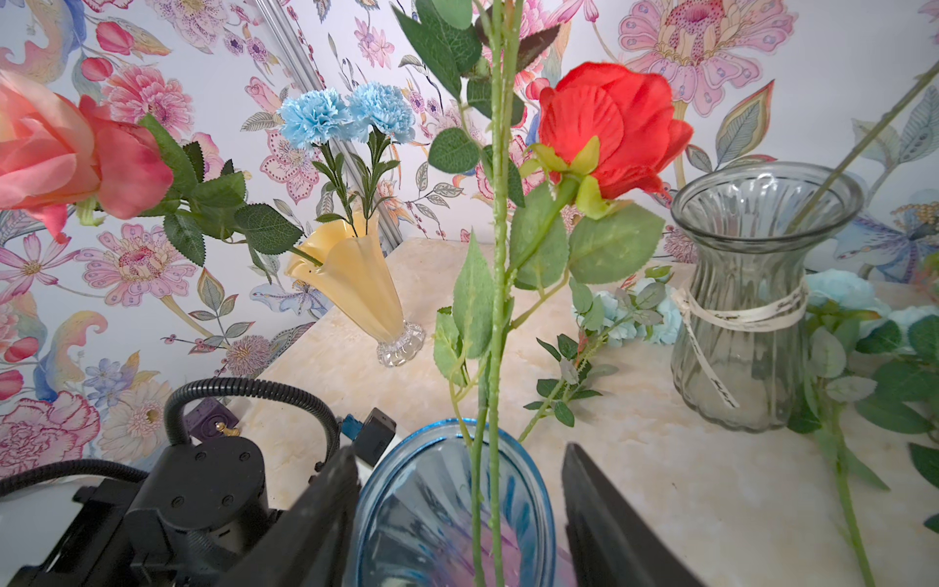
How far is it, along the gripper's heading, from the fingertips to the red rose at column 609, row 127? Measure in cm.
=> 11.2 cm
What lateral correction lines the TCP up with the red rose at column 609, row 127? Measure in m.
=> right 0.072 m
